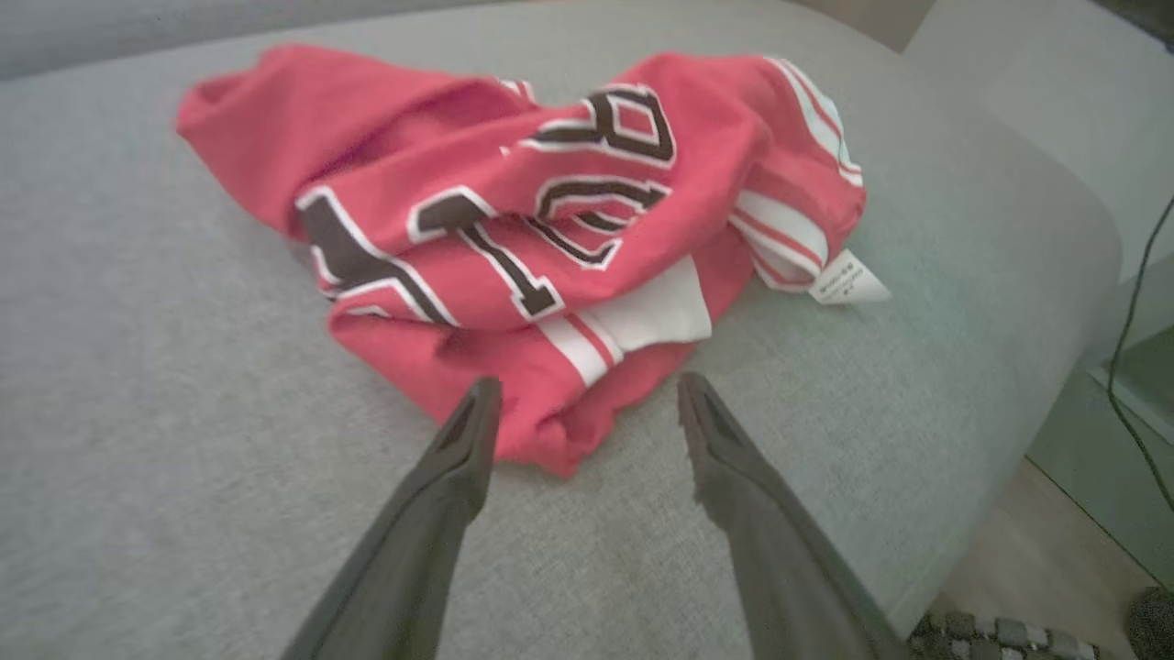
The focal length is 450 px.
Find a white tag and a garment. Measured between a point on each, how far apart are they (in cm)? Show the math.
White tag: pixel (846, 285), depth: about 21.0 cm
Garment: pixel (539, 236), depth: about 14.5 cm
Gap across the image: about 13.8 cm
Depth gap = 21.0 - 14.5 = 6.5 cm
Distance = sqrt(gap across the image^2 + depth gap^2) = sqrt(13.8^2 + 6.5^2) = 15.3 cm
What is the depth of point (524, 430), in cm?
13.3
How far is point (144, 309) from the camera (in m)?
0.150
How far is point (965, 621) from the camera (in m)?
0.180
